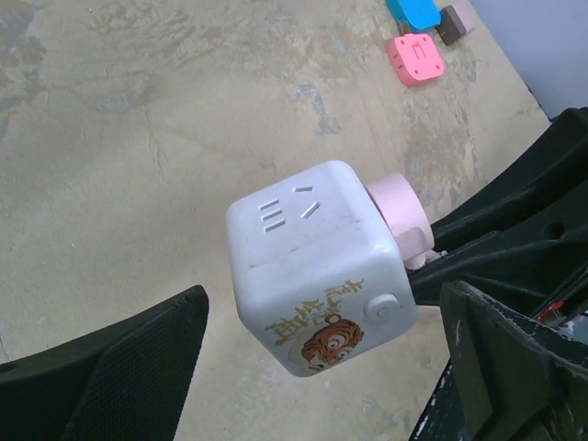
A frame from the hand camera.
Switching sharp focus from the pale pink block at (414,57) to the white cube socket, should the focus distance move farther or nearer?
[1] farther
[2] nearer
2
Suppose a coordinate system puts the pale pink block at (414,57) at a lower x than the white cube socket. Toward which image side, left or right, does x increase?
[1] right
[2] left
2
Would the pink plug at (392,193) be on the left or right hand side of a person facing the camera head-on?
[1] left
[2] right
1
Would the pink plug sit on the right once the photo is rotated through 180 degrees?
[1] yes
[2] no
2
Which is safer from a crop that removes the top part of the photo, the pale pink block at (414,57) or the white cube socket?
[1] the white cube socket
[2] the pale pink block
1
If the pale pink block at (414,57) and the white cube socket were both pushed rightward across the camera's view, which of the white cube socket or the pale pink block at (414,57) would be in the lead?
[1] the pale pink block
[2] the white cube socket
1
